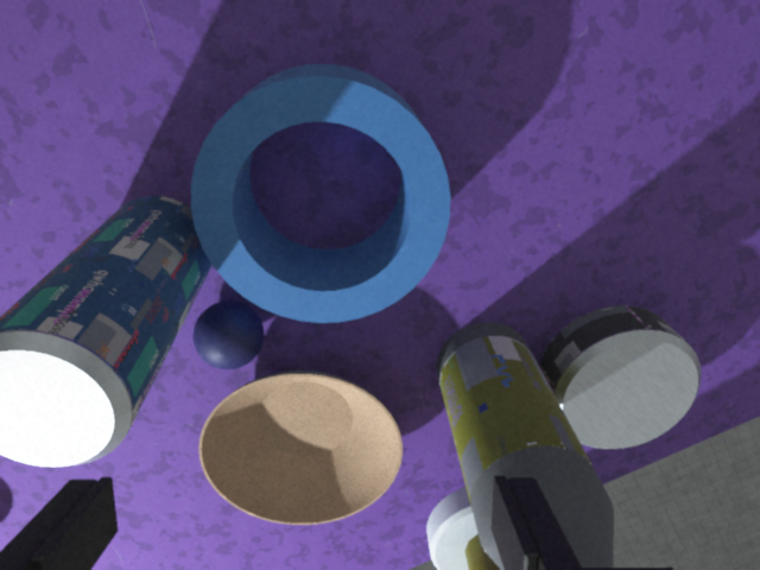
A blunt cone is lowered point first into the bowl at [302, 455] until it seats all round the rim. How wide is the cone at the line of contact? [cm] 11
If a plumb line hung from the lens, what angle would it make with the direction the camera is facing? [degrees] 28
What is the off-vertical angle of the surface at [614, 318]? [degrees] 0
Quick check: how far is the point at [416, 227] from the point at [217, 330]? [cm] 11
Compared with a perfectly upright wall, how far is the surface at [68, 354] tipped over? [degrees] 46
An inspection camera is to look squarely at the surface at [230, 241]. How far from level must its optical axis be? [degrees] 90
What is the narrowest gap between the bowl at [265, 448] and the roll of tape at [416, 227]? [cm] 4
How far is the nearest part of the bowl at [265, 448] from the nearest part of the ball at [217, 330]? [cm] 1
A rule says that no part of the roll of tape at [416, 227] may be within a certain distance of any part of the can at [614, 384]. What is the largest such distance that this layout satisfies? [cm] 11
